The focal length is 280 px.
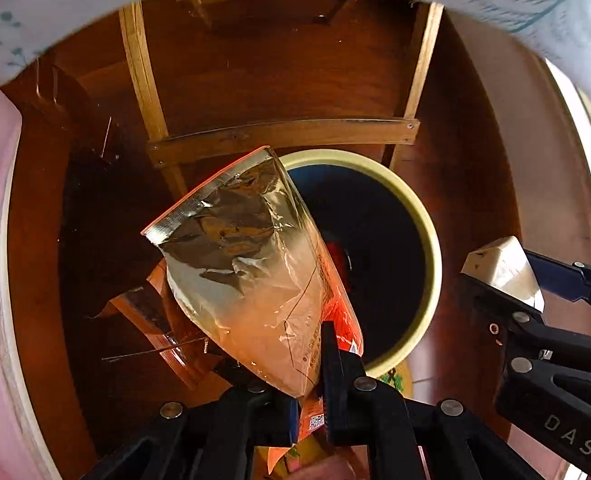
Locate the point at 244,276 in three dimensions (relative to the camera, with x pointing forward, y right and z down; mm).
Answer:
(87, -16, 12)

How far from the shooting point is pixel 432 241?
294 mm

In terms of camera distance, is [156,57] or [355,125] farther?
[156,57]

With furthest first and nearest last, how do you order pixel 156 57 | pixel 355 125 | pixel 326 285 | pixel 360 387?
1. pixel 156 57
2. pixel 355 125
3. pixel 326 285
4. pixel 360 387

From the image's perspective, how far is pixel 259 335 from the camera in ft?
0.267

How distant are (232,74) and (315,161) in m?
0.500

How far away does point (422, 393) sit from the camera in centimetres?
51.9

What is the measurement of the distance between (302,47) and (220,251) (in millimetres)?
776

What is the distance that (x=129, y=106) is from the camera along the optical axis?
0.573m

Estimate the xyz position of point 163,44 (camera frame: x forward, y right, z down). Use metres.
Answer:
(0.612, -0.397, -0.591)

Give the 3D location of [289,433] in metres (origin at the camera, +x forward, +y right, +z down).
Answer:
(0.062, -0.002, 0.052)

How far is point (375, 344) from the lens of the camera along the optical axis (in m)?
0.309

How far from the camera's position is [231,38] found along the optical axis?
0.631 meters

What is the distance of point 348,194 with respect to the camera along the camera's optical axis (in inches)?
14.77

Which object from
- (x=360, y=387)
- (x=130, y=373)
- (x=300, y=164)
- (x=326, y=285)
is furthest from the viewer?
(x=130, y=373)

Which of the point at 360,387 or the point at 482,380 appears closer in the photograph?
the point at 360,387

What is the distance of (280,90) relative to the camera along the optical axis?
0.611 m

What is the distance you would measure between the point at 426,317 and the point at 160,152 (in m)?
0.423

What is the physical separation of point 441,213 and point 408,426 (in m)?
0.638

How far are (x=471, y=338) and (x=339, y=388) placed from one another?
658 mm

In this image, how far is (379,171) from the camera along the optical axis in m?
0.302

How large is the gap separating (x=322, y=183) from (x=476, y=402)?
68.2cm
